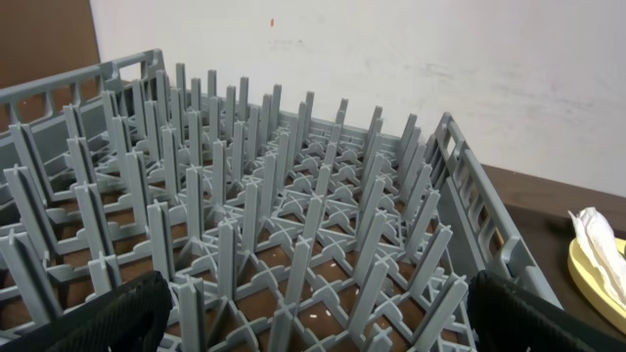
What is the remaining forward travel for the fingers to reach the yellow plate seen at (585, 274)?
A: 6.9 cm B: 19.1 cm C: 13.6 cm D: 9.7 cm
B: 19.1 cm
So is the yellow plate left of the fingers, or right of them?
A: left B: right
B: right
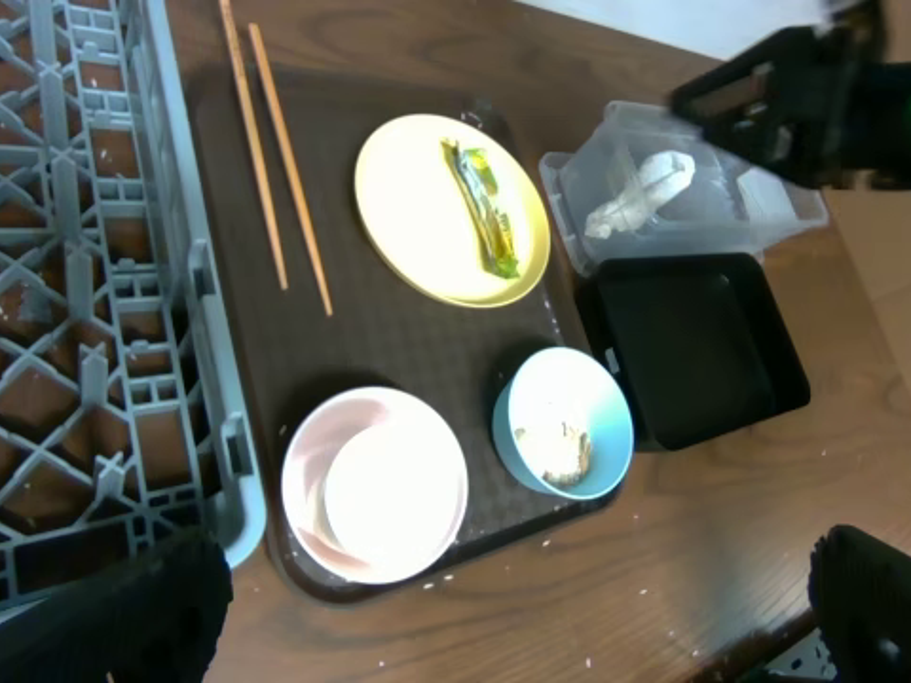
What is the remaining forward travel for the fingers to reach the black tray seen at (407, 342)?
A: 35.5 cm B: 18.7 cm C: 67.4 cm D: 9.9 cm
A: 35.5 cm
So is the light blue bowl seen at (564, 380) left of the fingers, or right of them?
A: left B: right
B: right
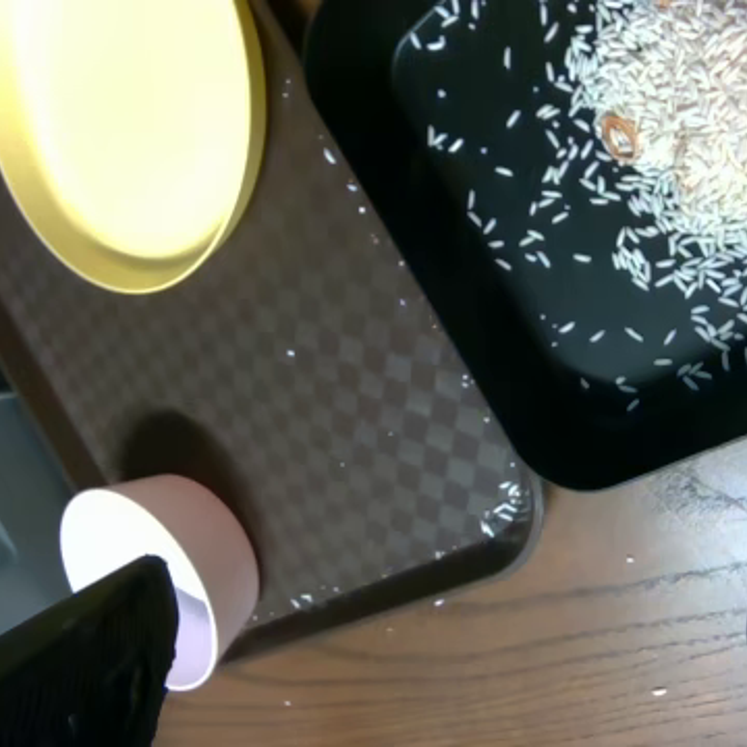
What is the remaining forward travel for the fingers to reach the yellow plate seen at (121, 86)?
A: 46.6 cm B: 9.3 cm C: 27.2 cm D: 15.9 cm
C: 27.2 cm
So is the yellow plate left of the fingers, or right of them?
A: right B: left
B: left
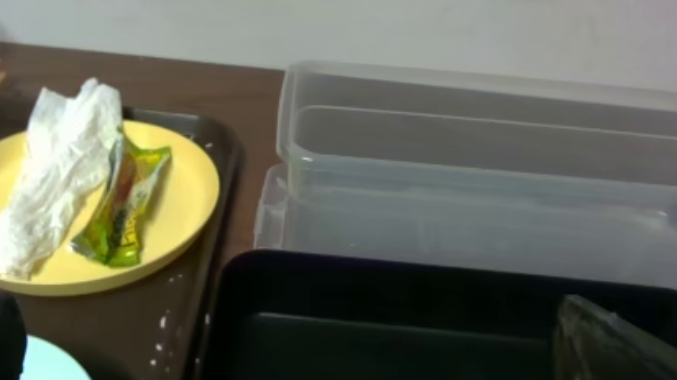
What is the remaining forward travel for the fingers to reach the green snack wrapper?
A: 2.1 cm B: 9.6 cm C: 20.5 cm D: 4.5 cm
C: 20.5 cm
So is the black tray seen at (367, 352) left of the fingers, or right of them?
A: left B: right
B: right
